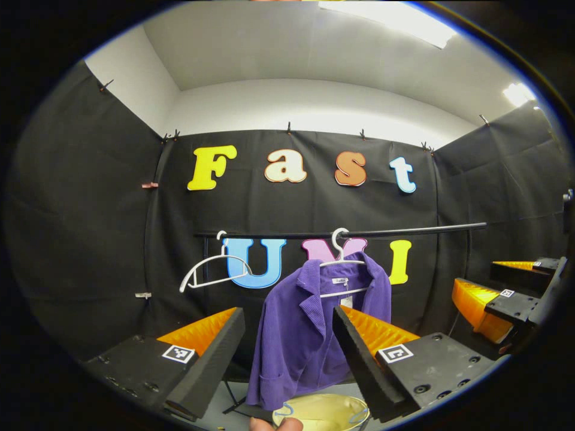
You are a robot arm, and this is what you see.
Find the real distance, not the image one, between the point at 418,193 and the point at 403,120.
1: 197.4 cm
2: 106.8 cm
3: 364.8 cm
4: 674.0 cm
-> 2
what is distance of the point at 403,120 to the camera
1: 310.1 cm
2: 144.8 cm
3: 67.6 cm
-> 2
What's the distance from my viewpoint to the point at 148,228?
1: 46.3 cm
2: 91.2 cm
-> 2
